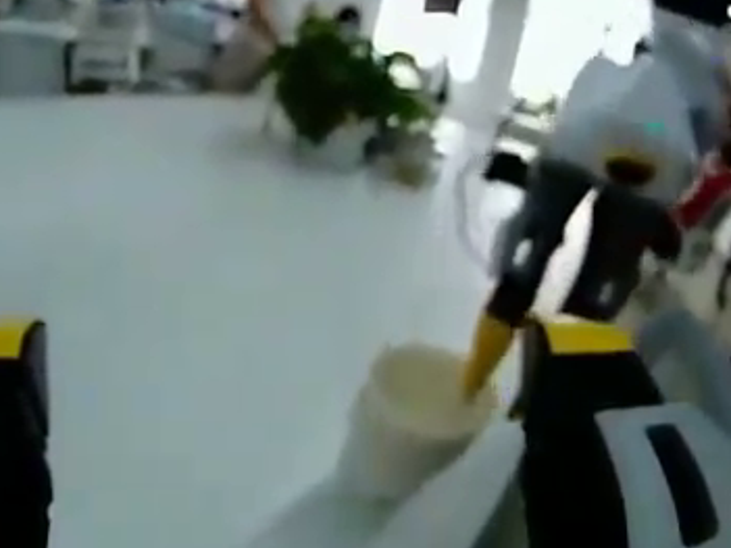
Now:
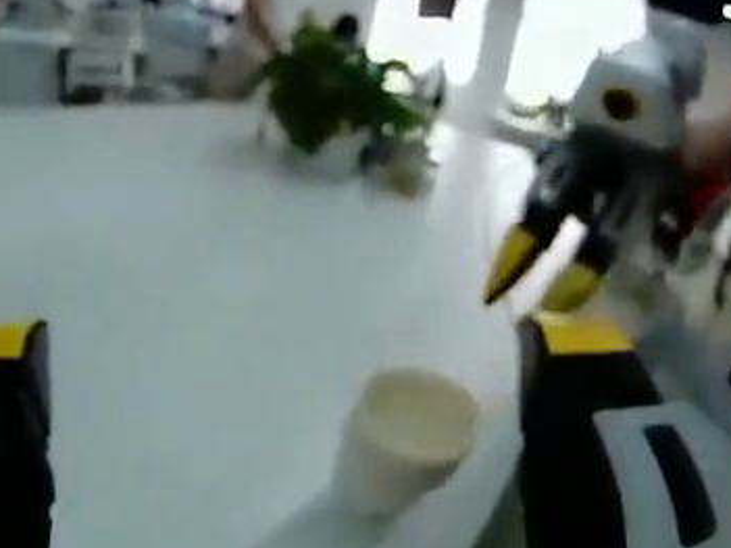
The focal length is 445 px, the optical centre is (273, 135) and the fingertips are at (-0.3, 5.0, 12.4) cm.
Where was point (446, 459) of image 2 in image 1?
[458, 433]
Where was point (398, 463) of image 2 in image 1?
[406, 441]
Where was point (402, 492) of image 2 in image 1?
[410, 474]
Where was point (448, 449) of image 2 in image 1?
[460, 422]
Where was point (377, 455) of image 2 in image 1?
[386, 434]
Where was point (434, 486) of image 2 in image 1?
[444, 466]
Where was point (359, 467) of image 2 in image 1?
[367, 447]
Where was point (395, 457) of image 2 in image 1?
[402, 433]
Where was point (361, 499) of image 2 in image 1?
[366, 482]
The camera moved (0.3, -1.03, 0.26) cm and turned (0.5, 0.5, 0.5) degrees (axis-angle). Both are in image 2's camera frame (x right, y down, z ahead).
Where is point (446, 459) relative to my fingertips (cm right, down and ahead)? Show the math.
Match in image 1: (458, 433)
Lens distortion: too large to triangulate
Estimated depth ≈ 16.2 cm
Right of the camera ≈ 8.5 cm
Down from the camera ≈ 15.8 cm
From the fingertips = (right, down, depth) − fingertips = (8.5, 15.8, 16.2) − (-0.3, 5.0, 12.4) = (8.8, 10.8, 3.8) cm
Between the fingers? no
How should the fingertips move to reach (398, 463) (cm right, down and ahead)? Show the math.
Match in image 1: (406, 441)
Lens distortion: too large to triangulate
Estimated depth ≈ 16.5 cm
Right of the camera ≈ 6.0 cm
Down from the camera ≈ 15.8 cm
From the fingertips = (right, down, depth) − fingertips = (6.0, 15.8, 16.5) − (-0.3, 5.0, 12.4) = (6.3, 10.8, 4.1) cm
Between the fingers? no
